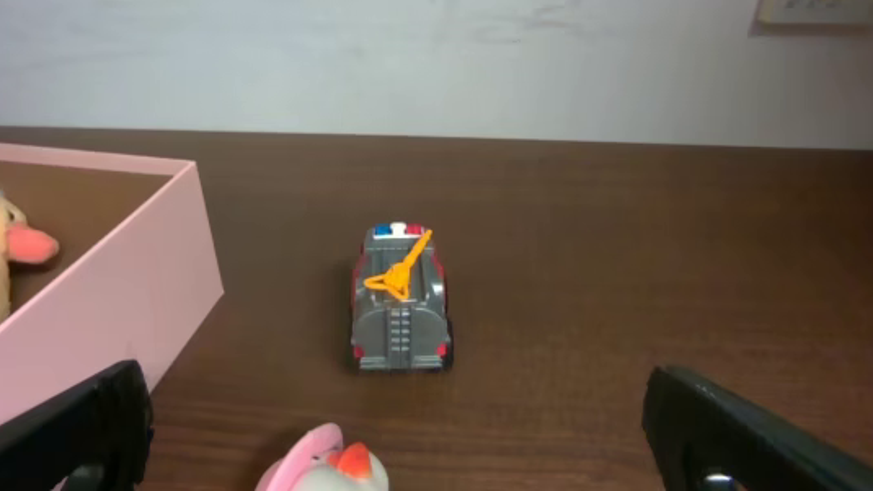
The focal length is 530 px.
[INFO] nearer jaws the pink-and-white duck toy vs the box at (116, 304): The pink-and-white duck toy.
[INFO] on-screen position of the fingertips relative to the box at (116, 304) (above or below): Below.
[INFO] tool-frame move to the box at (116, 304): 0.142 m left / 0.085 m down / 0.141 m forward.
